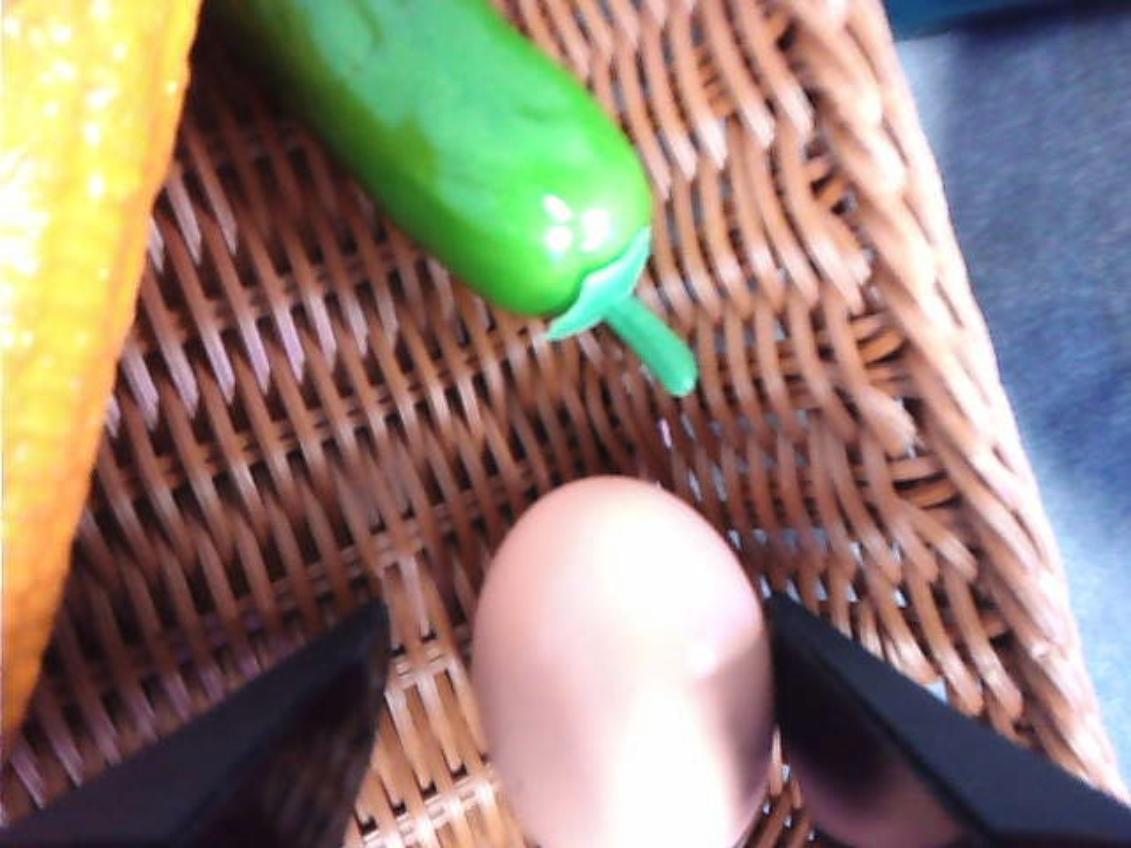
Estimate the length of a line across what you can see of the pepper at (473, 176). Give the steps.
Actual size: about 3.1 cm
Endpoints: (413, 237), (573, 77)
Size in the image = sqrt((573 - 413)^2 + (237 - 77)^2) = 226 px
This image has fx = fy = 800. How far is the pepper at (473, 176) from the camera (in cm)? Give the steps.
Depth = focal length * actual size / size in the image = 800 * 3.1 / 226 = 11.0 cm
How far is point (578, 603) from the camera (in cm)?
10.1
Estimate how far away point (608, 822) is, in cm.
9.5
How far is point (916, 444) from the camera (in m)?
0.112
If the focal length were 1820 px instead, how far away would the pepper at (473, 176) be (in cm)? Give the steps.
Depth = focal length * actual size / size in the image = 1820 * 3.1 / 226 = 25.0 cm
